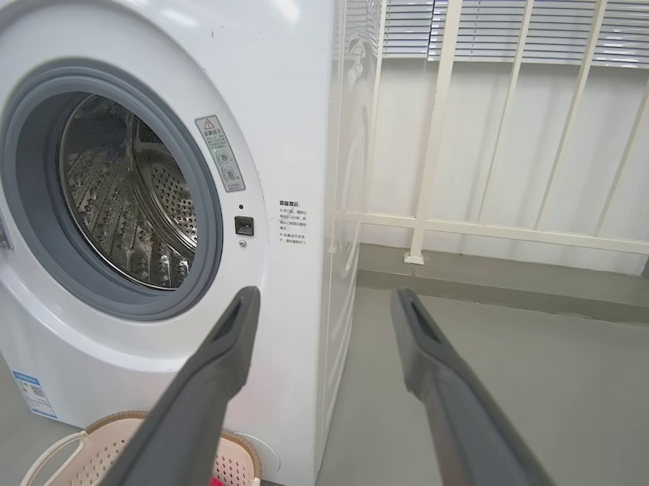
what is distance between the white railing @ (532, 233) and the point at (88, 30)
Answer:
Roughly 124.1 cm.
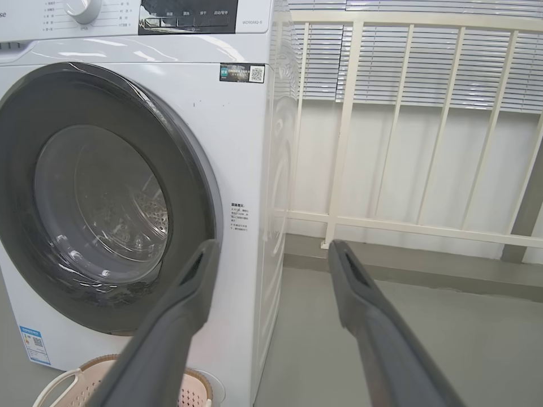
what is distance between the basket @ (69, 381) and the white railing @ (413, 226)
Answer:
Roughly 128.3 cm.
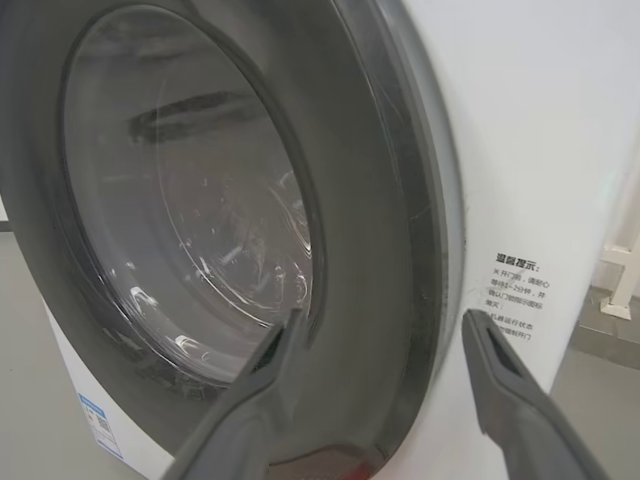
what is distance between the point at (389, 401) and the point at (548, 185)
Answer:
Roughly 14.6 cm.
